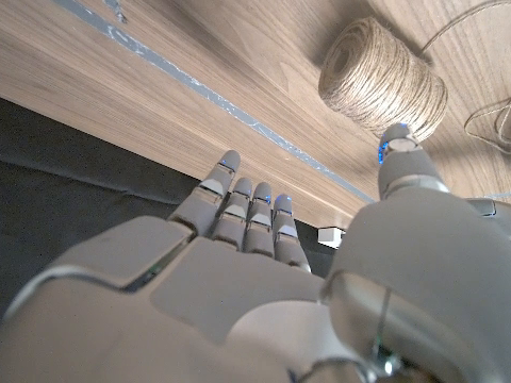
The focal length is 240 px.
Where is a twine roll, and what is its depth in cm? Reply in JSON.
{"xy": [382, 88], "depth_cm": 18.5}
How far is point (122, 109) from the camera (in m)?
0.349
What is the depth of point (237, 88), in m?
0.288
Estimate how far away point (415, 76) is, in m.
0.191
